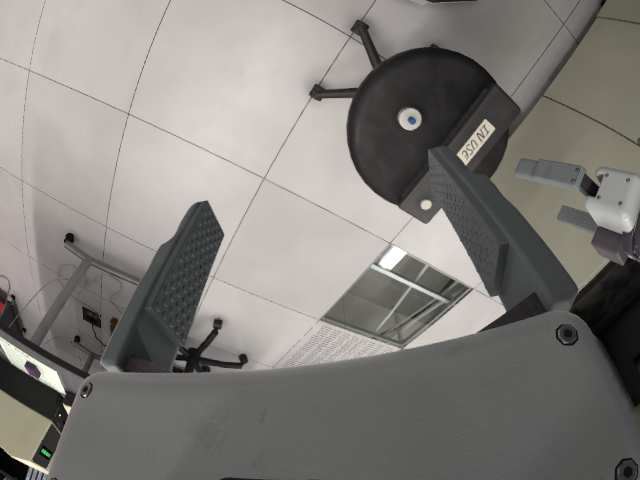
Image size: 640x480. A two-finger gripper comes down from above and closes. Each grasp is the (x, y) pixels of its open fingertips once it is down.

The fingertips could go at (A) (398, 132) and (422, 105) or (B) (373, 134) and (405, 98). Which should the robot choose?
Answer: A

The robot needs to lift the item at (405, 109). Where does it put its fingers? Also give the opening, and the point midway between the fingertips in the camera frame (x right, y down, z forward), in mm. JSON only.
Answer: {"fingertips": [[396, 129], [420, 105]], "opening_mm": 60, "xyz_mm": [152, -210, 500]}

